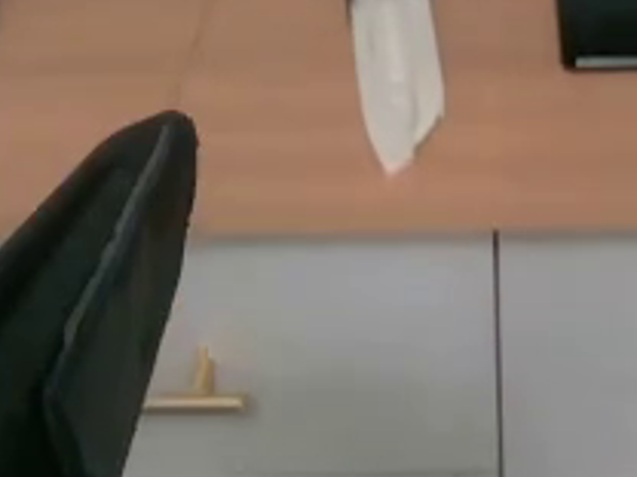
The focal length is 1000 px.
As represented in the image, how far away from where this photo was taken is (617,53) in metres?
0.474

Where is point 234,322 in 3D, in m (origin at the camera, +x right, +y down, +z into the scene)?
(-0.038, 0.040, 0.507)

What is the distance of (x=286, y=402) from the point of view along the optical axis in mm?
560

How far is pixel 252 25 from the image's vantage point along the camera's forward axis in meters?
0.532

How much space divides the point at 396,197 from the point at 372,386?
0.499 ft

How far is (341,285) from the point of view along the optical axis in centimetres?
47.7

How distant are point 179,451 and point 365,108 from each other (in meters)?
0.253

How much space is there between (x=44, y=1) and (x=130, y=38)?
2.75 inches

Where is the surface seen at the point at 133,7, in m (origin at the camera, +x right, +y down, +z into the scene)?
(-0.097, -0.125, 0.559)

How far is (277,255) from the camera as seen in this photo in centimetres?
46.1

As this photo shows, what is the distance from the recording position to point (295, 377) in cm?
54.1

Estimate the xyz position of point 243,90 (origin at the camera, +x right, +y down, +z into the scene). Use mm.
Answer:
(-34, -71, 490)

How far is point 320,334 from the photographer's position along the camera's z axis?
0.510 metres

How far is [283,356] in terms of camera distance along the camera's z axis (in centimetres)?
52.7

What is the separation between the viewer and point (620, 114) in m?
0.444

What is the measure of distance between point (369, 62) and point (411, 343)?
0.465 ft

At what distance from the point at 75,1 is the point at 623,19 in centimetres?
29.6
